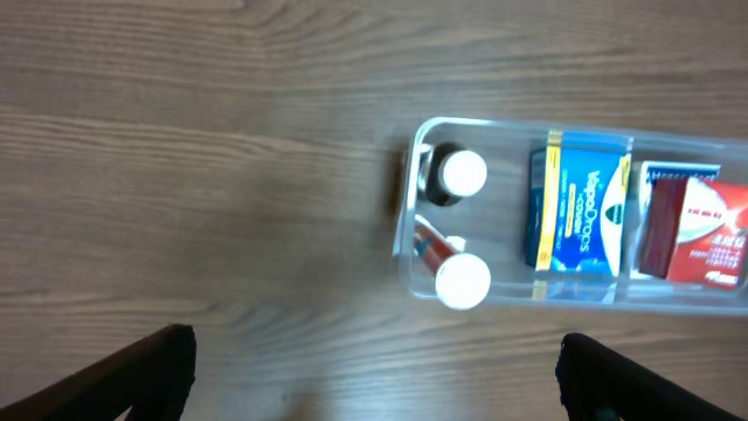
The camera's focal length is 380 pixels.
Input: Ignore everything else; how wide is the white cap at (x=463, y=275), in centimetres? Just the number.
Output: 3.5
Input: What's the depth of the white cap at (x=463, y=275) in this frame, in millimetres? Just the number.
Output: 231
